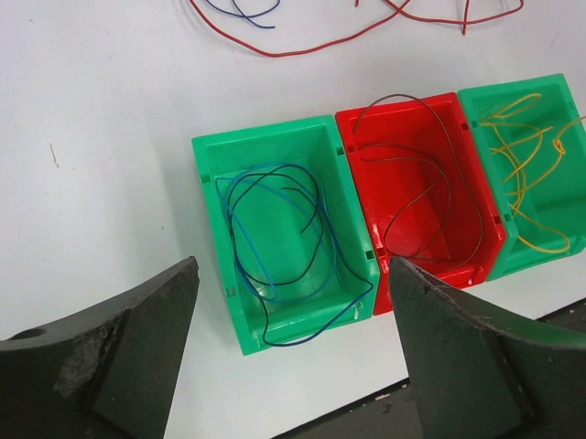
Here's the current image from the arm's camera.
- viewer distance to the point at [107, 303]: 0.097 m
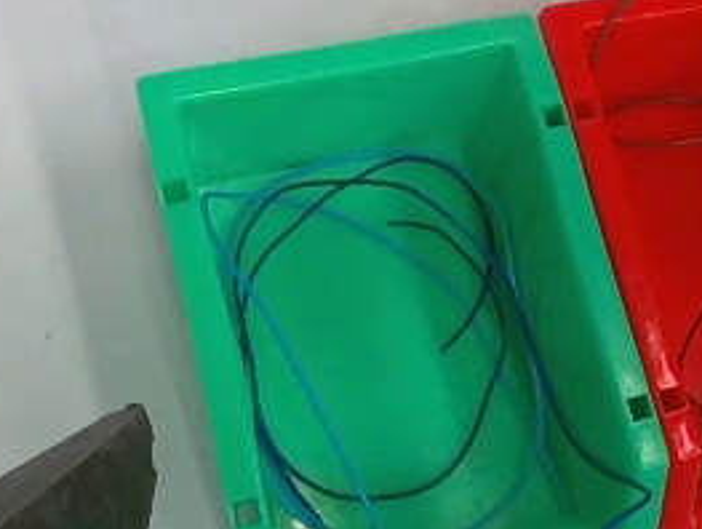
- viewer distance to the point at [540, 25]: 0.318 m
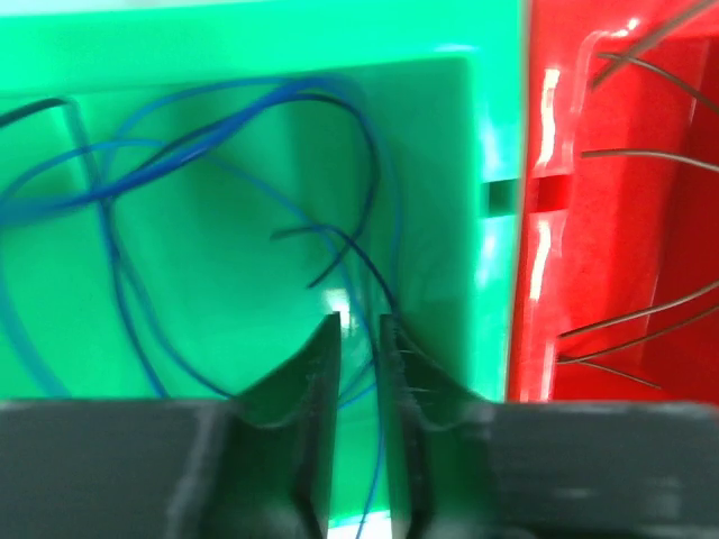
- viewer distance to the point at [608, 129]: 0.160 m
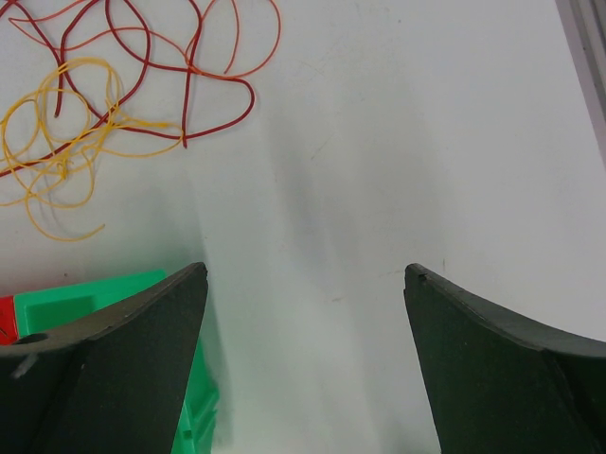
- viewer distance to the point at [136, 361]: 0.089 m
